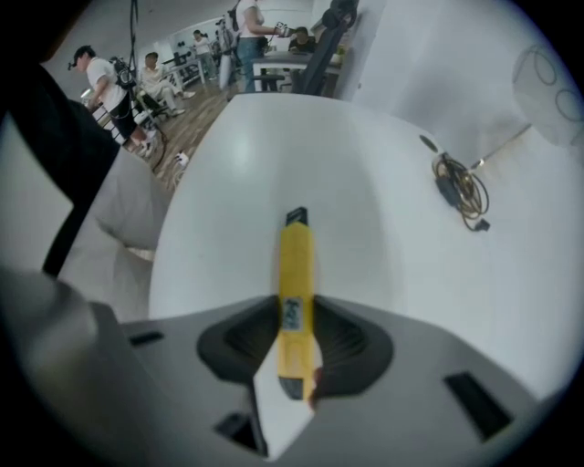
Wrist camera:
need distance the point at (215, 140) to the point at (318, 278)
(in inches)
9.6
Find the distance between the point at (215, 140) and the camera. (in inches)
7.0
quick check: the point at (404, 202) or the point at (211, 243) closer to cam?
point at (211, 243)
If I'm looking through this camera, how far away is the point at (285, 104)? (in inches)
9.1
